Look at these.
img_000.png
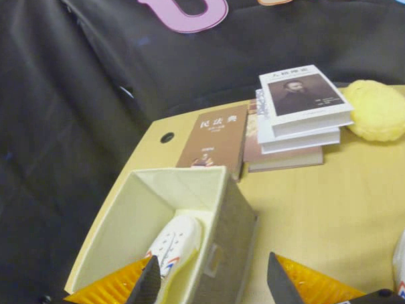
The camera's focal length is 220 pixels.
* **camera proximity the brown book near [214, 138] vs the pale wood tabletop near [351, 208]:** The pale wood tabletop
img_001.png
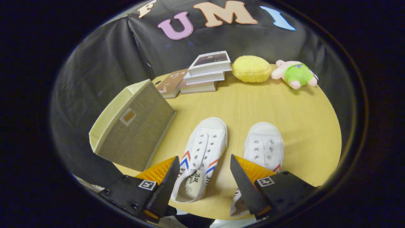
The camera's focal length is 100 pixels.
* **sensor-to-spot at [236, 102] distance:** 13 inches
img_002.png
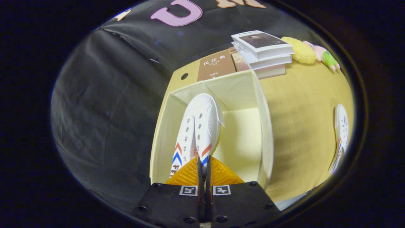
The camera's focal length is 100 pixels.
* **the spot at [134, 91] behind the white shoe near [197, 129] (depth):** 17 inches
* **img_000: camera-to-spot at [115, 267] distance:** 12 inches
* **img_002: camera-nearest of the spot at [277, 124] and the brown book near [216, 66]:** The spot at [277, 124]
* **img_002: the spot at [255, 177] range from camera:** 8 inches
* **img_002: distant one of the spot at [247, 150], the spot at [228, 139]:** The spot at [228, 139]
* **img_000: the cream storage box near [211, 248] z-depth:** 8 inches
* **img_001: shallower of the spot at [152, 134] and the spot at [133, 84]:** The spot at [152, 134]
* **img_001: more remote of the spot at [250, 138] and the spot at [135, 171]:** The spot at [135, 171]
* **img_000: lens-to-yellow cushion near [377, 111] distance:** 13 inches
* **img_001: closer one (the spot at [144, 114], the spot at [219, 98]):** The spot at [144, 114]
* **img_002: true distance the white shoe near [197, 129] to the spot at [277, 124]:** 9 inches
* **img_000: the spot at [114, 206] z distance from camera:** 13 inches
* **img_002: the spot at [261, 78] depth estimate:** 12 inches
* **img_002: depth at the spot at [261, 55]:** 9 inches
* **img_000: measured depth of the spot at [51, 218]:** 24 inches
